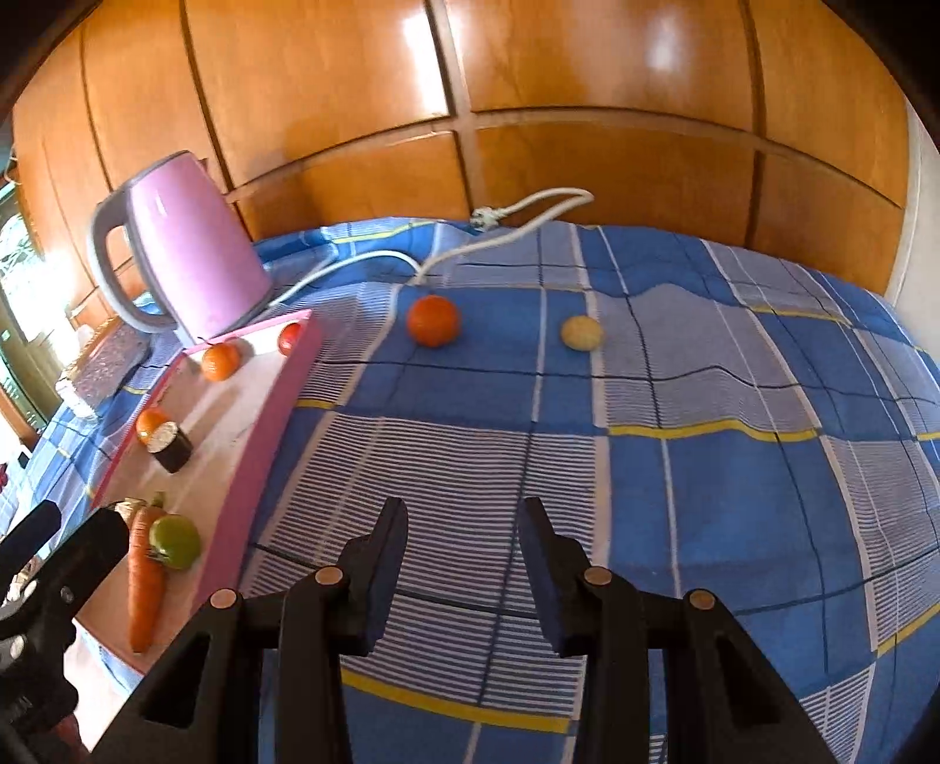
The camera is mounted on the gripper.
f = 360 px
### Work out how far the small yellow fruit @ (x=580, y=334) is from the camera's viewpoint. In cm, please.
Its depth is about 24 cm.

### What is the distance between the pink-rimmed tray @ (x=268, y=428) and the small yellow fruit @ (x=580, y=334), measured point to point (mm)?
Roughly 222 mm.

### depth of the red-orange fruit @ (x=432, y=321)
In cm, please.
Looks like 26 cm.

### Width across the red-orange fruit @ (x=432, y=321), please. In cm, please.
Something like 4 cm.

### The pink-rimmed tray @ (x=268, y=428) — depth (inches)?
It's 8 in away.

